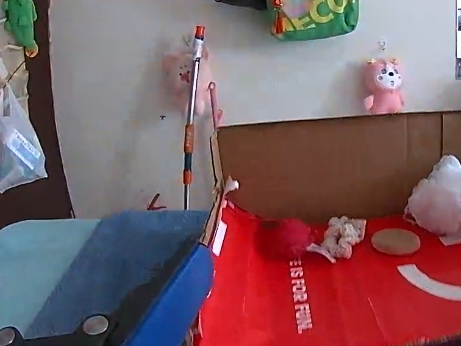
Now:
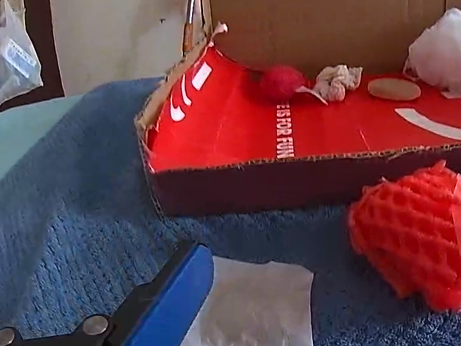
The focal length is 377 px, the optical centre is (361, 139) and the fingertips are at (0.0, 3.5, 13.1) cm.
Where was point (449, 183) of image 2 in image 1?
out of view
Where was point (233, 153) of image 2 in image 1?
[260, 329]
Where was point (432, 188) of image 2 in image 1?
out of view
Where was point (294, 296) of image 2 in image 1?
out of view
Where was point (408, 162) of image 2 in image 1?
out of view
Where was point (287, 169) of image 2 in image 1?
out of view
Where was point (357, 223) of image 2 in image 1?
out of view
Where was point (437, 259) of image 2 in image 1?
out of view
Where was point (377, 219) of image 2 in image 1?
out of view
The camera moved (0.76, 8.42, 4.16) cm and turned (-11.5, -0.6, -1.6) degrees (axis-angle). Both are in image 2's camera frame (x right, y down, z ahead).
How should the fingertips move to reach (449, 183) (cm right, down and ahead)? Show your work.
Same point in image 1: out of view, so can't triangulate
Estimated depth ≈ 16.6 cm
Right of the camera = (x - centre x) × depth / focal length = (449 - 361) × 16.6 / 377 = 3.9 cm
Down from the camera = (y - centre y) × depth / focal length = (183 - 139) × 16.6 / 377 = 1.9 cm
Offset = (right, down, depth) - fingertips = (3.9, 1.9, 16.6) - (0.0, 3.5, 13.1) = (3.9, -1.6, 3.5) cm
Is that point where the fingertips would close? no
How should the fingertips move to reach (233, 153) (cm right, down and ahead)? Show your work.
Same point in image 1: (260, 329)
Lens distortion: too large to triangulate
Estimated depth ≈ 26.2 cm
Right of the camera ≈ -9.3 cm
Down from the camera ≈ 1.0 cm
Offset = (right, down, depth) - fingertips = (-9.3, 1.0, 26.2) - (0.0, 3.5, 13.1) = (-9.3, -2.5, 13.1) cm
Is that point where the fingertips would close? no
